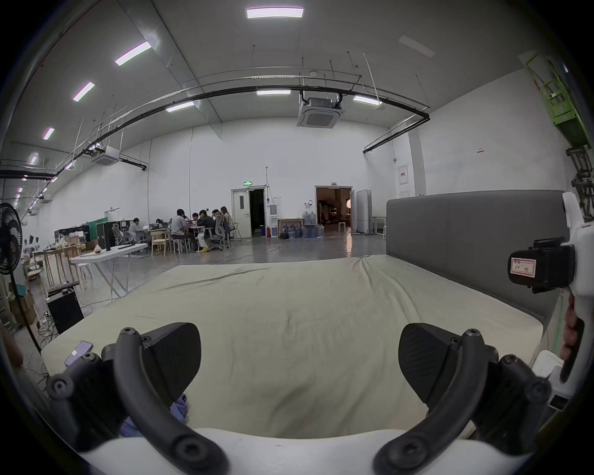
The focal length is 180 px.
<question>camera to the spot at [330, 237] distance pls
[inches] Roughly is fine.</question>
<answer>about 257 in</answer>
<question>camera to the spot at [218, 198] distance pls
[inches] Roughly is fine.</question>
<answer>about 261 in</answer>
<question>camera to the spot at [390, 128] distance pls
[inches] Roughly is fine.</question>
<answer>about 263 in</answer>
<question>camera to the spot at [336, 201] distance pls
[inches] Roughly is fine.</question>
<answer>about 307 in</answer>
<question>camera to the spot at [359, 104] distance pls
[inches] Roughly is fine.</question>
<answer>about 203 in</answer>
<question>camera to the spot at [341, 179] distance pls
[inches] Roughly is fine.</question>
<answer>about 278 in</answer>
